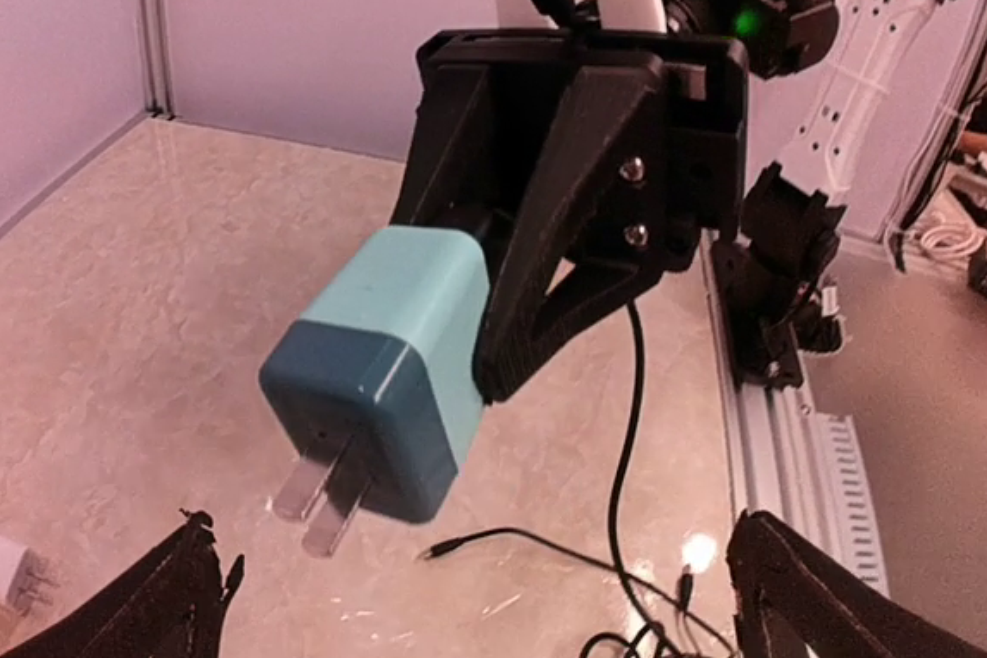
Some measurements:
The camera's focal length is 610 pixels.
### fingertips to the plug at pixel (383, 369), forward component along the approach axis only, in meters? Reply in plain English.
It's 0.011 m.

### What lateral offset do the fingertips have to make up to be aligned with the plug at pixel (383, 369), in meters? Reply in plain English.
Roughly 0.014 m left for the plug at pixel (383, 369).

### How far should the hand move laterally to line up with the white charger at pixel (0, 564), in meters? Reply in plain English.
Probably 0.271 m left.

### Give me the range from the camera to the white charger at pixel (0, 564). Give it in meters. Reply in plain English.
The camera is 0.248 m from the white charger at pixel (0, 564).

